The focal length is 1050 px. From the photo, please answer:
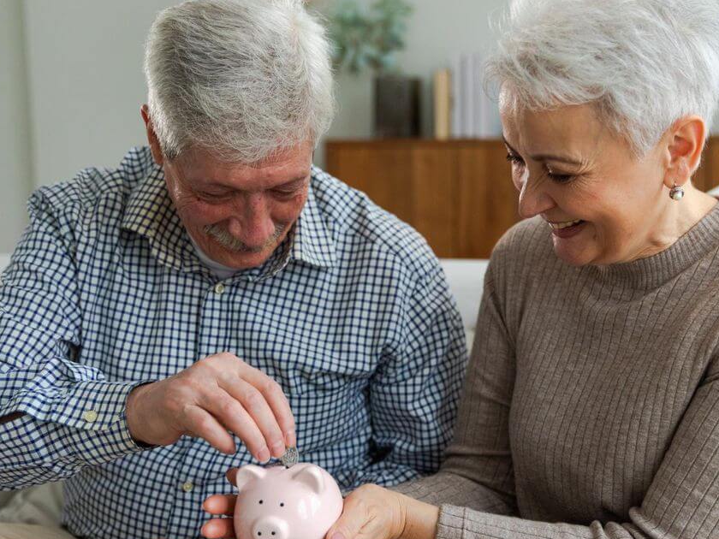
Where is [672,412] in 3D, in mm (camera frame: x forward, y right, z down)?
(1218, 369, 169)

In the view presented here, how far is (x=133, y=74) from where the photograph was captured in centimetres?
486

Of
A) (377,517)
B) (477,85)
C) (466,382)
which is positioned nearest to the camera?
(377,517)

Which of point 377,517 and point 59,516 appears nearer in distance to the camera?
point 377,517

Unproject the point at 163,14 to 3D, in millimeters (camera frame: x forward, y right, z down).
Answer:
(1374, -254, -331)

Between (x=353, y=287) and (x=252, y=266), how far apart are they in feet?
0.49

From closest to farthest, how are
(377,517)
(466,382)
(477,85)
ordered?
1. (377,517)
2. (466,382)
3. (477,85)

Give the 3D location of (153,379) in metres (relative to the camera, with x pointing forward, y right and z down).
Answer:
(1.49, -0.29, 0.16)

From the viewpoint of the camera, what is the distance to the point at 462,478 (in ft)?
4.75

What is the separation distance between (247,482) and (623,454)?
0.45 m

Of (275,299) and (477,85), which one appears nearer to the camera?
(275,299)

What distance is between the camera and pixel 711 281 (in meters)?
1.24

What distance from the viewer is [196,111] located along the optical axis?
1315 millimetres

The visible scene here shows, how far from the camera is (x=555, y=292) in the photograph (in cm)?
140

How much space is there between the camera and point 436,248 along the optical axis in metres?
4.22

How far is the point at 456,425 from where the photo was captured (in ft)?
4.95

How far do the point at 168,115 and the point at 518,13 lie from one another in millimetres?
456

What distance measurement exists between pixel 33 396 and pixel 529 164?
66 centimetres

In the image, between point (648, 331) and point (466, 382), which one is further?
point (466, 382)

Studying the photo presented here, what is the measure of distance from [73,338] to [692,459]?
852 mm

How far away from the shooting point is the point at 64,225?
152 centimetres

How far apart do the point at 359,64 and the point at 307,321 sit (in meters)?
3.03

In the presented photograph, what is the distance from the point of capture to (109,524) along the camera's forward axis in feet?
4.90
